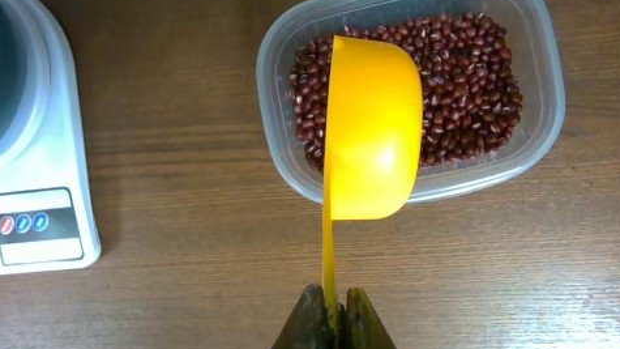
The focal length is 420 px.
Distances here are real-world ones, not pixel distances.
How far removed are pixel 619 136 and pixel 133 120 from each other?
350mm

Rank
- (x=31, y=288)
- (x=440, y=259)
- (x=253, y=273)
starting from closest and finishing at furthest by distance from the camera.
(x=440, y=259), (x=253, y=273), (x=31, y=288)

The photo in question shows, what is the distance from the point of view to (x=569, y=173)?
0.913 ft

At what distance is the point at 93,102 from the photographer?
0.34 meters

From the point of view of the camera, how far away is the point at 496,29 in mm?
243

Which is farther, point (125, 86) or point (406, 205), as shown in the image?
point (125, 86)

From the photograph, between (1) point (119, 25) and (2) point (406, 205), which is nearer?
(2) point (406, 205)

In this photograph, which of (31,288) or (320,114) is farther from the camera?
(31,288)

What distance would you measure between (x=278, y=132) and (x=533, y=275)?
0.663 feet

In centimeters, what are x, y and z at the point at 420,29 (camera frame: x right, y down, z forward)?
(6.9, -9.0, 25.3)

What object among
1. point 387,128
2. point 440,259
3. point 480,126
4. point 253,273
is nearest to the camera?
point 387,128

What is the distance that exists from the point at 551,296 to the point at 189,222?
0.872 feet

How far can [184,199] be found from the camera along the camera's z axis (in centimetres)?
32.8

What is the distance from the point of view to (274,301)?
321 millimetres

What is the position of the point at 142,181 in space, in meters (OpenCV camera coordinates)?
(-0.126, 0.005, 0.333)

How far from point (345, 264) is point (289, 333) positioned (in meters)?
0.24

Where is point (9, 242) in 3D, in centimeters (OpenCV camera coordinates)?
(-22.4, 5.0, 33.6)

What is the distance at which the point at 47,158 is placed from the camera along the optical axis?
1.051 feet

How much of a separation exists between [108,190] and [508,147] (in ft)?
0.95

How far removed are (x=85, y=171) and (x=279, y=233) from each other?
0.15 metres

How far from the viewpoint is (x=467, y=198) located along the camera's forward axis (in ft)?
0.96

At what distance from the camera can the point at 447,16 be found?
25.1 centimetres

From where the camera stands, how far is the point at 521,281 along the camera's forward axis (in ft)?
0.95
